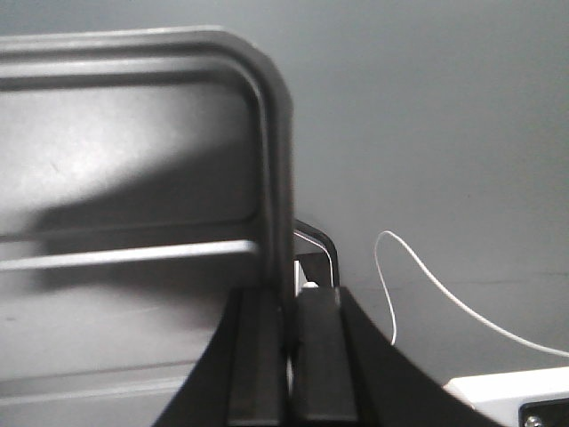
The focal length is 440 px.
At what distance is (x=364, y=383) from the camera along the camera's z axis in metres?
0.079

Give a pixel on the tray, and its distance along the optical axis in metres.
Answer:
(134,159), 0.118 metres

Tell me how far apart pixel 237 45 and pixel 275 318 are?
0.065 meters

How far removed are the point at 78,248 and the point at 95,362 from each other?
0.042 meters

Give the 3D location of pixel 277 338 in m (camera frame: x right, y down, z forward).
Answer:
(-0.001, 0.030, 0.096)

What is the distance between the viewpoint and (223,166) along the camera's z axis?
119 mm

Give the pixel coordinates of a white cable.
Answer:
(433, 279)

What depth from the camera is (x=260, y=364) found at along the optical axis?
8.7 cm

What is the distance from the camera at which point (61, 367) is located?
0.143 meters

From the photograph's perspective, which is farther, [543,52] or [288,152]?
[543,52]

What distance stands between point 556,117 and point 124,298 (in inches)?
45.39

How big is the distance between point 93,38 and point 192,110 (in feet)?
0.089

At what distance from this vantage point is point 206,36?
0.104m

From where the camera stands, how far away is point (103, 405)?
0.151 m

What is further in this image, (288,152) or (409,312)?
(409,312)

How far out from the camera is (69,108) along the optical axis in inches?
4.47

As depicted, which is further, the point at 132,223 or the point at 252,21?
the point at 252,21

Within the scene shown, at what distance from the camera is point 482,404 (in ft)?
1.574

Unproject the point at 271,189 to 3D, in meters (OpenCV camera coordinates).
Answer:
(-0.003, -0.003, 0.119)
